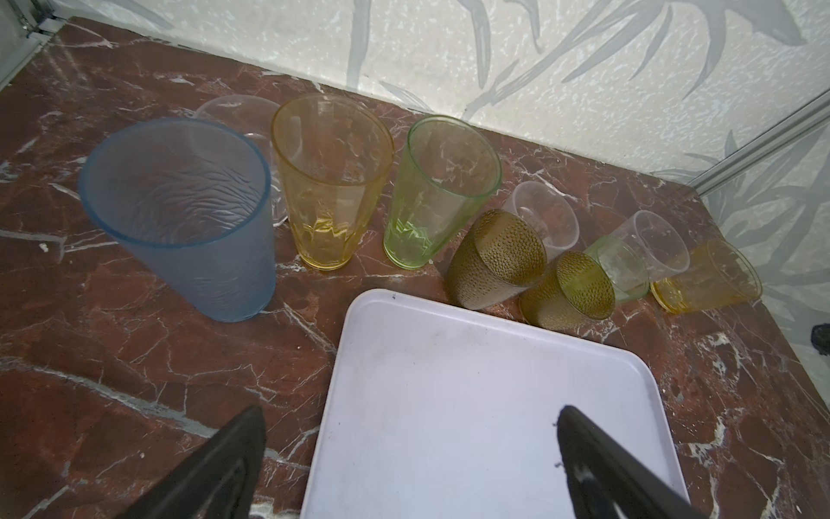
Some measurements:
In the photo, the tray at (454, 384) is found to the right of the gripper.
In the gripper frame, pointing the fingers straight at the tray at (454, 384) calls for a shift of 41 millimetres to the right and 149 millimetres down.
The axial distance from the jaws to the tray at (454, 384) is 143 millimetres.
